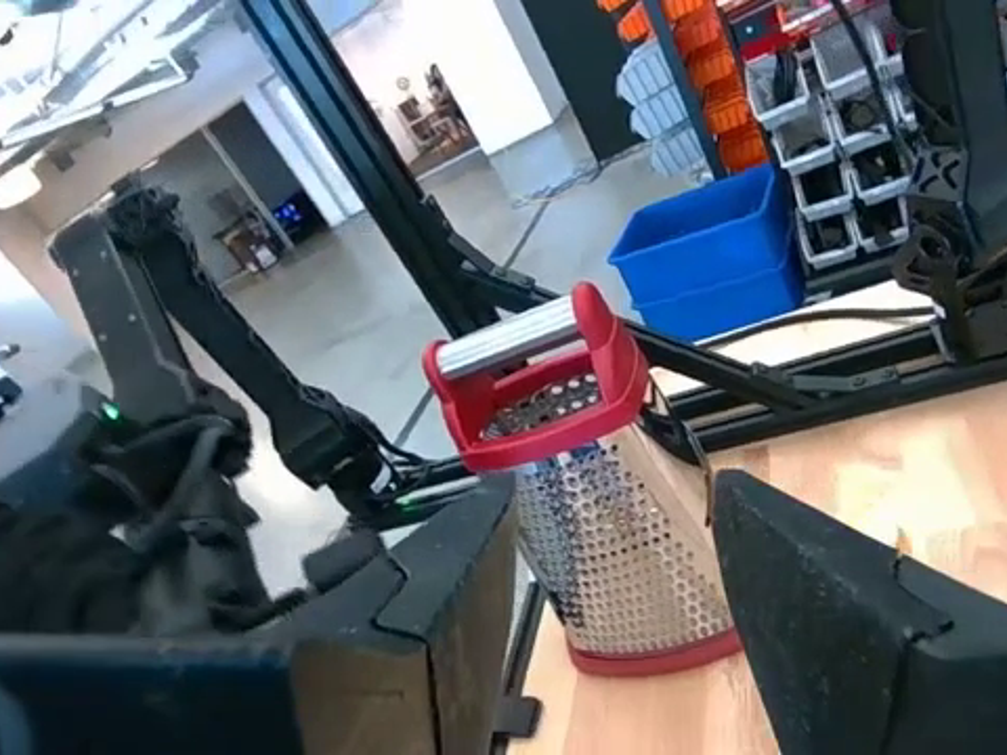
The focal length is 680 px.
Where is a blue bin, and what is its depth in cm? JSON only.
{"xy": [703, 240], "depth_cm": 208.1}
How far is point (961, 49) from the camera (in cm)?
38.0
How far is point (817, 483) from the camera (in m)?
0.50
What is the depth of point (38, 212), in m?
4.94
